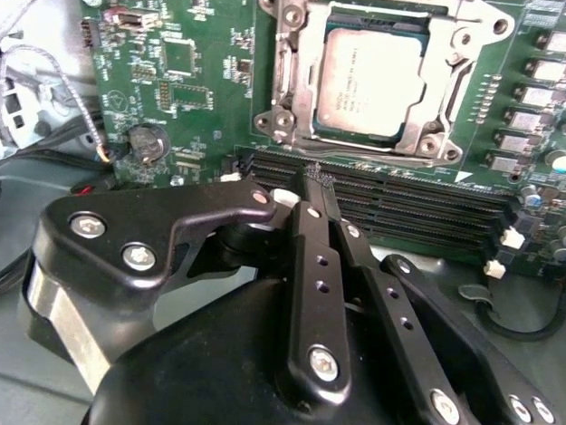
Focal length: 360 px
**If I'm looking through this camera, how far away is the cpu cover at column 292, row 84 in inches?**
6.5 in

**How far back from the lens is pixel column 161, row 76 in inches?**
7.3 in

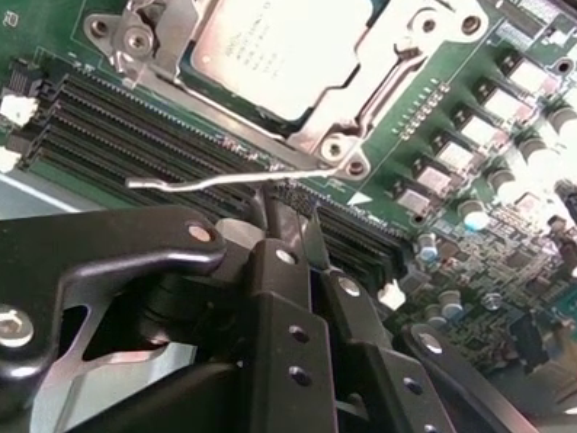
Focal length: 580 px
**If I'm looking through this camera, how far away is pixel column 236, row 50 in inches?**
6.7 in

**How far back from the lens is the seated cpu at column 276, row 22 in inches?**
6.5 in

